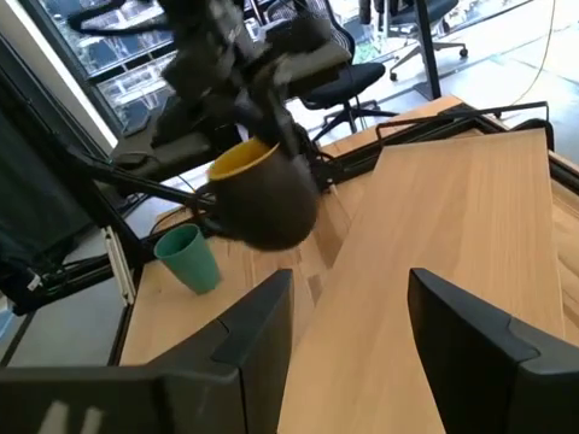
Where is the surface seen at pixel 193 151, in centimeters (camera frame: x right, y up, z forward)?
(-25.9, 17.9, 109.1)

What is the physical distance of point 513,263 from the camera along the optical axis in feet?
1.031

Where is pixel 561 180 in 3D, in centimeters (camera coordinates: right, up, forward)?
(40.7, 5.5, 55.4)

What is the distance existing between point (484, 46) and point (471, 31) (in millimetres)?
423

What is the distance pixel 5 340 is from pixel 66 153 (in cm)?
241.8

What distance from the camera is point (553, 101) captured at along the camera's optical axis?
2.269 meters

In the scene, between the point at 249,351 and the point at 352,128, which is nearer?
the point at 249,351

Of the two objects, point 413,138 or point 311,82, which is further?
point 311,82

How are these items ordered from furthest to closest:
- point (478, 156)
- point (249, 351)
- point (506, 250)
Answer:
point (478, 156) > point (506, 250) > point (249, 351)

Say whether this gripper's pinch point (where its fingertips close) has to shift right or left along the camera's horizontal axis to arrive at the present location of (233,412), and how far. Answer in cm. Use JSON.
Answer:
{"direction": "left", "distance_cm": 2.7}

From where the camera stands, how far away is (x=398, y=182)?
1.524ft

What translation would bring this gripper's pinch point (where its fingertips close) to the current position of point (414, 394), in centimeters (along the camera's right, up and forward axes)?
(6.8, -10.5, 15.7)

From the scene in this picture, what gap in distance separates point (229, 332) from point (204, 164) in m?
1.081

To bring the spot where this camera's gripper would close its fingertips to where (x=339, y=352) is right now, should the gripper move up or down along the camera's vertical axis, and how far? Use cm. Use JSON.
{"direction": "down", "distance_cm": 9.1}

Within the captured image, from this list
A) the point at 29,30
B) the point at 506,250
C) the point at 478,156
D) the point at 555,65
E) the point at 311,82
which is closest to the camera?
the point at 506,250

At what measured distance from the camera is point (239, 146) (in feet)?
1.322

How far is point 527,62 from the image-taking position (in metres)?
2.788

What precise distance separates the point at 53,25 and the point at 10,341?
2.473m

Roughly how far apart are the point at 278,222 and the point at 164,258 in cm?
32.2

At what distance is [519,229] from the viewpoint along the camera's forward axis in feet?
1.109

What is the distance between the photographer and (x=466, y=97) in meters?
2.722

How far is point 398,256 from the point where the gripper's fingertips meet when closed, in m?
0.279

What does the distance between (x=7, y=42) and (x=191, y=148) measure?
2.928 meters

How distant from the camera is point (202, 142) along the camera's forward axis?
3.642ft

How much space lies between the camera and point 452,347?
7.6 centimetres

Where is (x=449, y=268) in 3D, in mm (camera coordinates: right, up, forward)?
(141, -45, 336)
